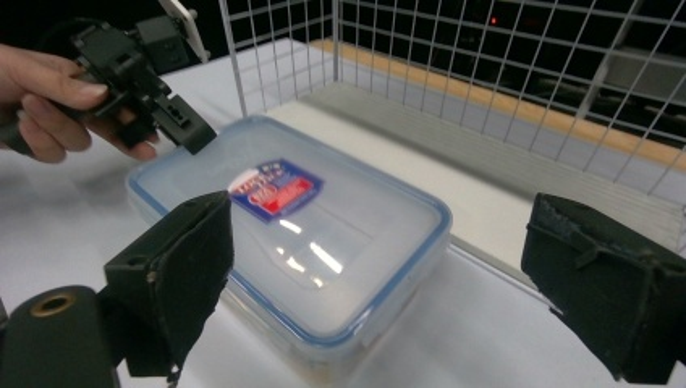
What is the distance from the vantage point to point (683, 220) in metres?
0.285

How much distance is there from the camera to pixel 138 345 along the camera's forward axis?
0.064 meters

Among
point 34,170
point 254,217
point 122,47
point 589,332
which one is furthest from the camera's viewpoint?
point 34,170

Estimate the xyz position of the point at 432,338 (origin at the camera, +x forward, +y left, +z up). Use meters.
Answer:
(0.221, -0.057, -0.092)

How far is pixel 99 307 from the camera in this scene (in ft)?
0.188

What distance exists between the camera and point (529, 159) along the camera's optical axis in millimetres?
348

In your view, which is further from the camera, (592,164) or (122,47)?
(592,164)

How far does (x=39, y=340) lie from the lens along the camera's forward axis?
50 millimetres

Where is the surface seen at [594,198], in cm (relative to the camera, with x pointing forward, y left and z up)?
(30.4, -22.0, -0.4)

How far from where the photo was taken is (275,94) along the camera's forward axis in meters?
0.475

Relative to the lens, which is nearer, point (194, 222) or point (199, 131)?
point (194, 222)

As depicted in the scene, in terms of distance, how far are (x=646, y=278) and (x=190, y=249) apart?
83 millimetres

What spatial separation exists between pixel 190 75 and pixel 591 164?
53.1cm

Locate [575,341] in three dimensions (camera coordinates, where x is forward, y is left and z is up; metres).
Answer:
(0.221, -0.147, -0.094)

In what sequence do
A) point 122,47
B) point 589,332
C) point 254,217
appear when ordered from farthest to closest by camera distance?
point 122,47, point 254,217, point 589,332

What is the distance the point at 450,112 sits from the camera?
1.387 ft

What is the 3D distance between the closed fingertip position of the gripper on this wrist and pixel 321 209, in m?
0.101

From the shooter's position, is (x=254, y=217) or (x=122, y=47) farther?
(x=122, y=47)

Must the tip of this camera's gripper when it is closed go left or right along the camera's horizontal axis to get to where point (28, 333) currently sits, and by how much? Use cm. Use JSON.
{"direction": "left", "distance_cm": 5.5}

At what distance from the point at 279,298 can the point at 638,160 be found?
1.282 feet

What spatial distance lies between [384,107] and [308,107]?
92 mm

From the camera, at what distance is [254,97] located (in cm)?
46.8

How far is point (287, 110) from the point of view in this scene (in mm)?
419

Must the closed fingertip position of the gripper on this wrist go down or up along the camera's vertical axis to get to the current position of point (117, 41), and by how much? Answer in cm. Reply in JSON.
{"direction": "up", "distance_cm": 11.4}

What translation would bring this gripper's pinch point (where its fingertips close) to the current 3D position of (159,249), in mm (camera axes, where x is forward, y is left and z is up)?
(-48, 42, -4)

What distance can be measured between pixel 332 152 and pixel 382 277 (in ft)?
0.369

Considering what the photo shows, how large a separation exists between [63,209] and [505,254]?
36.8 cm
